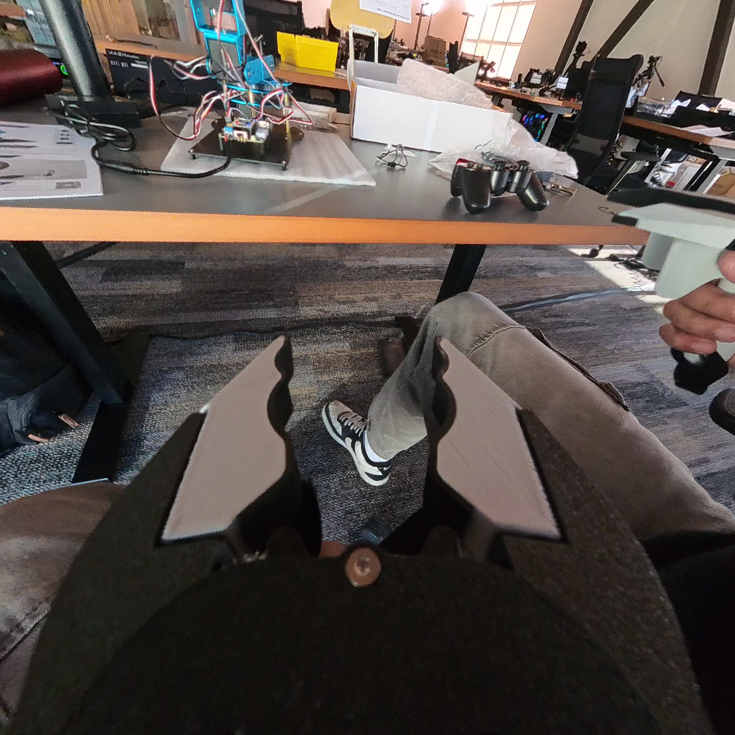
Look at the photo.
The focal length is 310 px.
Camera distance of point (268, 13)? Reply in plain English.
Answer:
Point (268, 13) appears at a camera distance of 2168 mm.
Camera distance of point (1, 255)? Reply in plain English.
Answer:
Point (1, 255) appears at a camera distance of 581 mm.
Camera distance of the grey table @ (318, 226)? Reply in plain English.
Answer:
The grey table @ (318, 226) appears at a camera distance of 362 mm.
Camera distance of the black game controller @ (497, 183)? Reply in plain English.
Answer:
The black game controller @ (497, 183) appears at a camera distance of 431 mm.
Camera distance of point (707, 206)? Reply in plain English.
Answer:
Point (707, 206) appears at a camera distance of 233 mm.
